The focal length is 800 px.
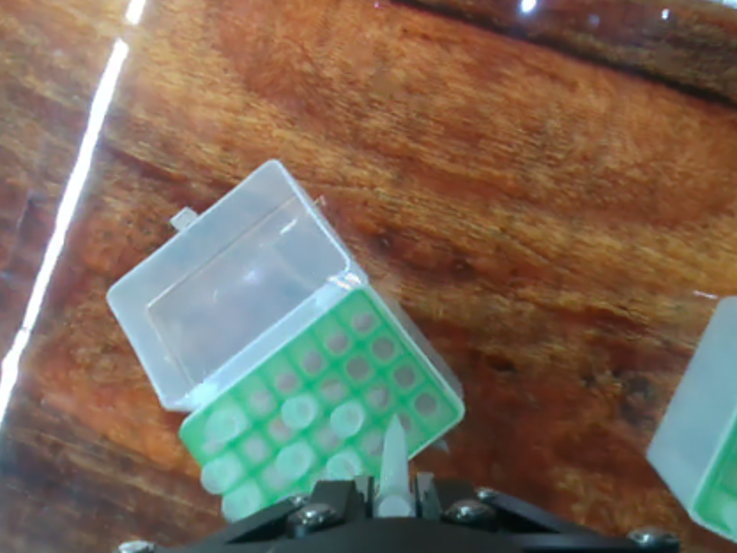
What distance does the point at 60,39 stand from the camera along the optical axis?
56.9cm

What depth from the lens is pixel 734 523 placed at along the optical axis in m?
0.379

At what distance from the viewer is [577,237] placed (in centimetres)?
52.2

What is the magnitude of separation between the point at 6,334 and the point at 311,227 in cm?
24.4

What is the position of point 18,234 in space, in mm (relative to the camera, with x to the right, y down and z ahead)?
(-244, -30, 572)

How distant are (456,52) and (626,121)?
4.78 inches

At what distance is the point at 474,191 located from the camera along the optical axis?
531 mm

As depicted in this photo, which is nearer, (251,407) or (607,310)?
(251,407)

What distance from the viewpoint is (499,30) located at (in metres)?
0.529

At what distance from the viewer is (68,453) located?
56.7cm

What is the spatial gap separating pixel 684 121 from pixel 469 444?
0.839 ft

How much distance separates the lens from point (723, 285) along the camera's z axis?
1.671ft

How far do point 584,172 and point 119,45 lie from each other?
0.331 meters

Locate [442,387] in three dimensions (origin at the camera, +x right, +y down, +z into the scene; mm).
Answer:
(38, 56, 402)

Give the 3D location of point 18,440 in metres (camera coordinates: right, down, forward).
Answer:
(-0.243, 0.114, 0.571)

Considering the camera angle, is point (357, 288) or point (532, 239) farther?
point (532, 239)

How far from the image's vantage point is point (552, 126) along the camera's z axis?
524mm

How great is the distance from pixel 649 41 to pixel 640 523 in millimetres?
315

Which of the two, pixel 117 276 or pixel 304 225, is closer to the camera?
pixel 304 225

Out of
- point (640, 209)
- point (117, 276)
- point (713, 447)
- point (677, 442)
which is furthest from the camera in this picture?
point (117, 276)

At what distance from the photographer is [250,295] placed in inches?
20.02

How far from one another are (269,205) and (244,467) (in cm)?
15.3

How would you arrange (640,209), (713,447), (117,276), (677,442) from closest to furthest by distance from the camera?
(713,447)
(677,442)
(640,209)
(117,276)
